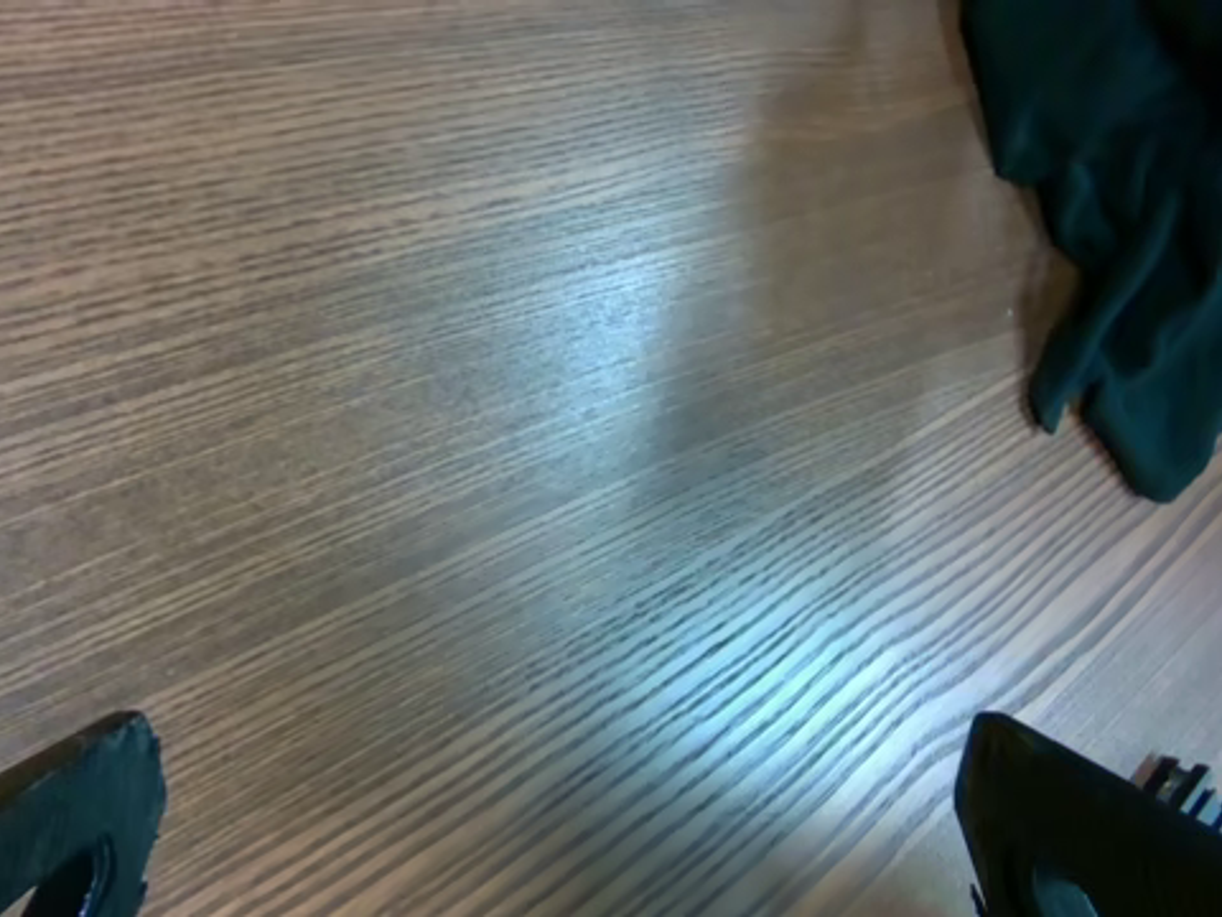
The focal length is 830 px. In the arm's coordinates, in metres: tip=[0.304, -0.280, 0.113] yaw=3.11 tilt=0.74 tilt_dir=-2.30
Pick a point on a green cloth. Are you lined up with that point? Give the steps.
Green cloth: pixel (1167, 126)
Where the gripper would land if it went straight down: (302, 630)
Offset right in the image ≈ 0.378 m
Offset up in the image ≈ 0.217 m
Image right, in the arm's axes = (cos(yaw), sin(yaw)) = (cos(3.11), sin(3.11)) = (-1.000, 0.032)
Image up, in the arm's axes = (-sin(yaw), cos(yaw)) = (-0.032, -1.000)
Move = offset right × image right + offset up × image up = 0.378 × (-1.000, 0.032) + 0.217 × (-0.032, -1.000) = (-0.385, -0.205) m
New position = tip + move = (0.304, -0.280) + (-0.385, -0.205) = (-0.081, -0.485) m
Distance to move = √((-0.385)² + (-0.205)²) = 0.436 m
Lined up (within 0.02 m)? 0.436 ≥ 0.02, so no
